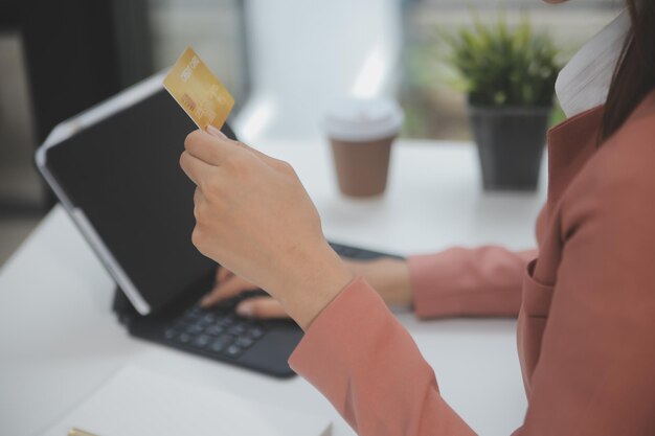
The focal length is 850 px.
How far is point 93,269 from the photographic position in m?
1.09

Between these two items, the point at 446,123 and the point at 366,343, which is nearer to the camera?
the point at 366,343

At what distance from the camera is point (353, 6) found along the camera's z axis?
2.73 meters

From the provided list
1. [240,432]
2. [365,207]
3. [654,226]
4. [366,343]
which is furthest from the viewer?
[365,207]

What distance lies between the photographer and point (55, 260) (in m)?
1.11

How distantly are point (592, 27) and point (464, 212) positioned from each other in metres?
1.60

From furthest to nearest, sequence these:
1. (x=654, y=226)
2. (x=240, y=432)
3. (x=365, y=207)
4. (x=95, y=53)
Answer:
1. (x=95, y=53)
2. (x=365, y=207)
3. (x=240, y=432)
4. (x=654, y=226)

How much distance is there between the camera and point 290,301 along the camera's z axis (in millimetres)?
641

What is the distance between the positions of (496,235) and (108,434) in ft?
2.01

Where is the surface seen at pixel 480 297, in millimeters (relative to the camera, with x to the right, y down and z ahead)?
(172, 89, 956)

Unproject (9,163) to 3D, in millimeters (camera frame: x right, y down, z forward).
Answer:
(-926, -159, 2492)

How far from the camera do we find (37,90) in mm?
2184

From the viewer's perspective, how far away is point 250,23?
2549 millimetres

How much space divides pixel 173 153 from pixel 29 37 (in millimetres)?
1351

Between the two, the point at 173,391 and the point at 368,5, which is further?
the point at 368,5

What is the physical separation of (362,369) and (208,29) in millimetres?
1874

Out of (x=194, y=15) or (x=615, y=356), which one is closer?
(x=615, y=356)

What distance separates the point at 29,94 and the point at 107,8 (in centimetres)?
32

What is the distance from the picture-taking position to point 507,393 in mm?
833

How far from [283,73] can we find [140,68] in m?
0.55

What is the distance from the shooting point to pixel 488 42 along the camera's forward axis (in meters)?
1.24

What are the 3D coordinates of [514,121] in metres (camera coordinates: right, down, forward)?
(0.27, -0.14, 1.23)

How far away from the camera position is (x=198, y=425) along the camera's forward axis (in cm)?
76
